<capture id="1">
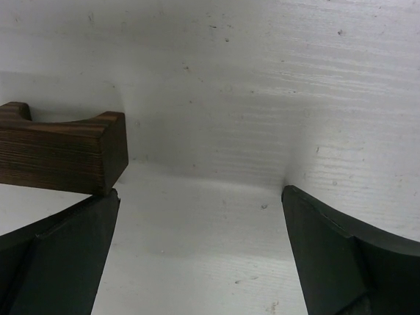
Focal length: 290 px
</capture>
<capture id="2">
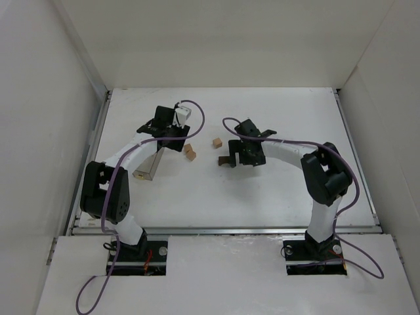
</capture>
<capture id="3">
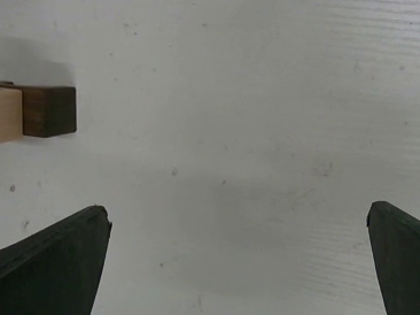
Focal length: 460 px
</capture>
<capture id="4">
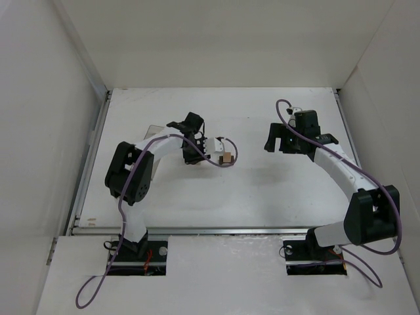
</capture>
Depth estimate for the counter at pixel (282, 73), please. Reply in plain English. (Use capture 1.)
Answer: Roughly 125 mm from the viewpoint.
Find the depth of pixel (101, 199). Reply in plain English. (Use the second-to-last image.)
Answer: It's 309 mm away.
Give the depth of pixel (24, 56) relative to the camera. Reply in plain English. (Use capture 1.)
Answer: Close to 132 mm.
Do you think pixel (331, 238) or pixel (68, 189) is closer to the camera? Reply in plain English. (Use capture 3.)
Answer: Pixel (331, 238) is closest.
